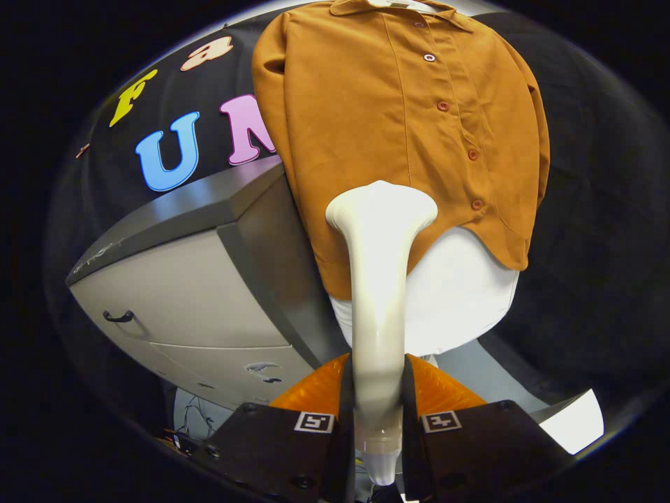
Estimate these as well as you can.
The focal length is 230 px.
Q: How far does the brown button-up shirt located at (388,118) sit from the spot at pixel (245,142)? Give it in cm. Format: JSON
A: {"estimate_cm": 68.1}
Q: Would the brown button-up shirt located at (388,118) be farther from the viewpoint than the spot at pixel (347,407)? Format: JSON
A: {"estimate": true}
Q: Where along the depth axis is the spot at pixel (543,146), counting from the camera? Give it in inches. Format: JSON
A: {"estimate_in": 9.1}
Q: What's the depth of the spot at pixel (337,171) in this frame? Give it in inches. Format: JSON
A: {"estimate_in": 10.2}
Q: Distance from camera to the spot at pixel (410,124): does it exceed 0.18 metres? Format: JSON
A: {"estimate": true}
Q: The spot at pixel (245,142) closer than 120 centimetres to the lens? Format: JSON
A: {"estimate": true}
